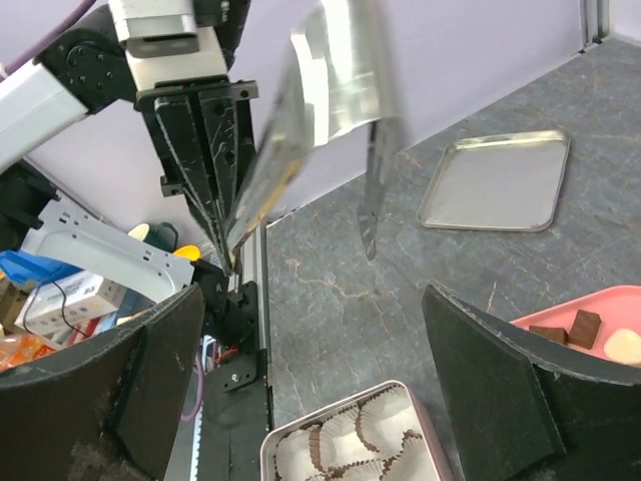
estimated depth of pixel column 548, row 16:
679 millimeters
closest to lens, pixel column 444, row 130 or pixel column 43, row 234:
pixel column 43, row 234
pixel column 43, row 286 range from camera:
936 millimeters
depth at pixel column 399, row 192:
675 millimeters
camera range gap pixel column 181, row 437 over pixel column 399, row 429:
154 millimeters
